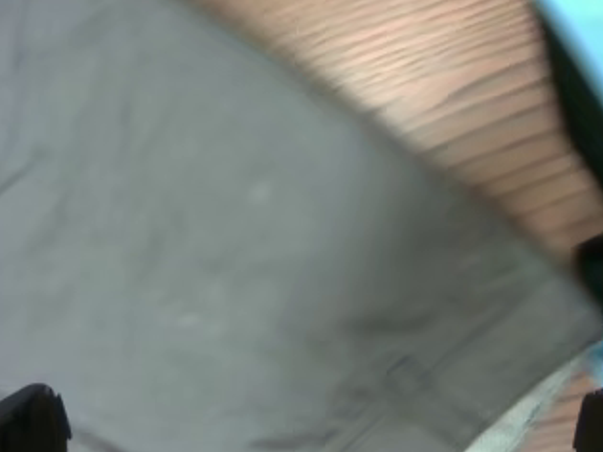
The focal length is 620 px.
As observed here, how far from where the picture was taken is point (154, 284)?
0.311m

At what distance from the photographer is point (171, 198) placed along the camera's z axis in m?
0.303

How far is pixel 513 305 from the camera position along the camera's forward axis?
27.9 cm

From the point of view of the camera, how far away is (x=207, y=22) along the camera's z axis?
28.8 cm

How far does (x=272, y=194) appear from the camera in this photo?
0.963 feet

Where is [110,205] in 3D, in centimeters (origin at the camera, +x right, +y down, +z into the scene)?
(-9.4, -1.0, 31.0)

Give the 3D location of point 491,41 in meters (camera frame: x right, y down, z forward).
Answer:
(0.083, -0.081, 0.265)

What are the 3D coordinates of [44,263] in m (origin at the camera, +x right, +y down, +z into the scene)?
(-0.130, 0.019, 0.321)

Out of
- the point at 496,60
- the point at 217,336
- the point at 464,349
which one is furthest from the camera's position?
the point at 217,336

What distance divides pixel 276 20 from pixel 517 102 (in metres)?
0.115

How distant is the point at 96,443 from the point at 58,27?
21.1 centimetres

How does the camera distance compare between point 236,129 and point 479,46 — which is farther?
point 236,129

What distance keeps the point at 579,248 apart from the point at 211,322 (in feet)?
0.572

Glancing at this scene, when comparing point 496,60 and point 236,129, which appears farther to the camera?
point 236,129

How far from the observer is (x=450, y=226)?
28.0cm

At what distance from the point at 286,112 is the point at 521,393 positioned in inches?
6.62

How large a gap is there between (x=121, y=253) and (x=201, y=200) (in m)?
0.050

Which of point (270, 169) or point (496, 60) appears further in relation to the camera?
point (270, 169)

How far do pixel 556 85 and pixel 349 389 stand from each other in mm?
168

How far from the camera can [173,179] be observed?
302 mm

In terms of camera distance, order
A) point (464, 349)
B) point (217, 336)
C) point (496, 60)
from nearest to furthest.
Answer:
point (496, 60), point (464, 349), point (217, 336)

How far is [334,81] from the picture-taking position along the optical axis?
0.281 metres

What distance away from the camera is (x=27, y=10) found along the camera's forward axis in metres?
0.304
